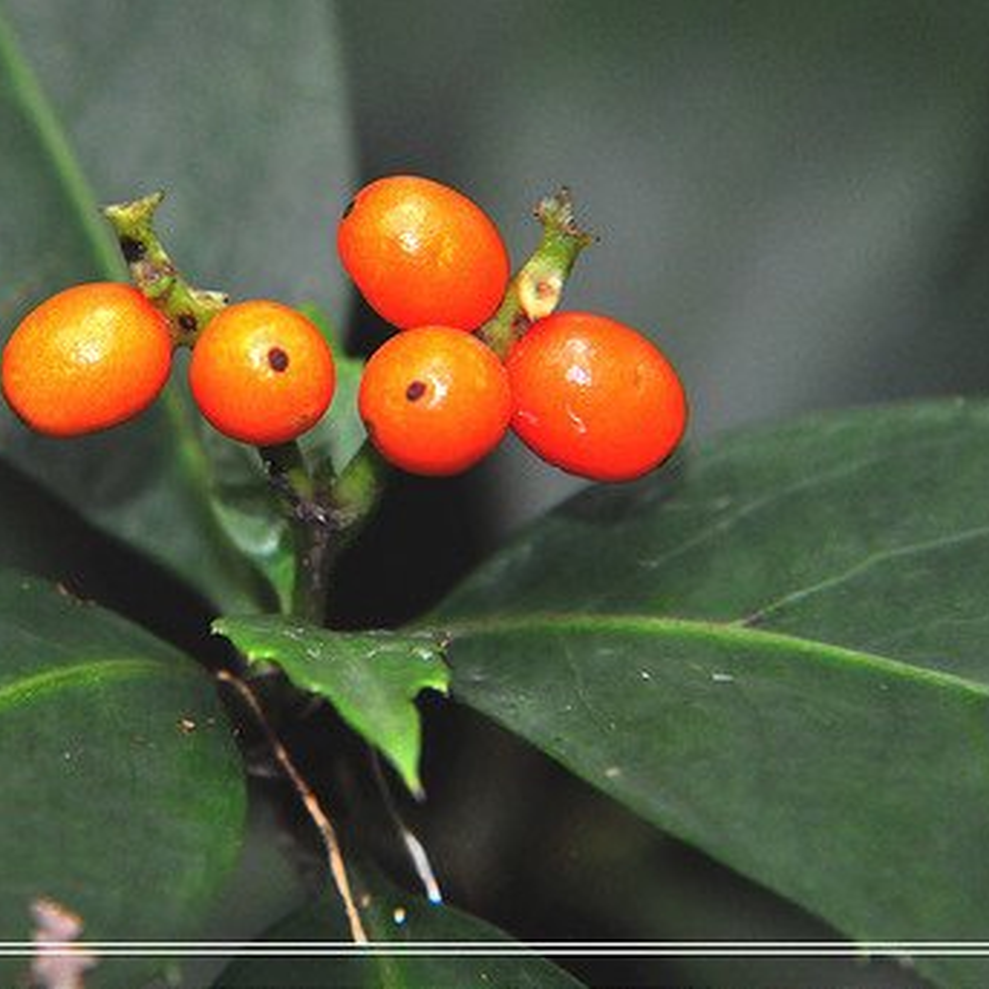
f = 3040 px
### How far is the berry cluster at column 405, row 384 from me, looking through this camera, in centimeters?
12.9 cm.

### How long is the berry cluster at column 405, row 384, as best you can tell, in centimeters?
2.9 cm.

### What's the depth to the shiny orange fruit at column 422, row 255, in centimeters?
13.2 cm.

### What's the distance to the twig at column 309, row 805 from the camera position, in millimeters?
145 mm.

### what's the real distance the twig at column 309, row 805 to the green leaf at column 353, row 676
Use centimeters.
1.9 cm.

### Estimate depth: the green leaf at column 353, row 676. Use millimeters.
128 mm.

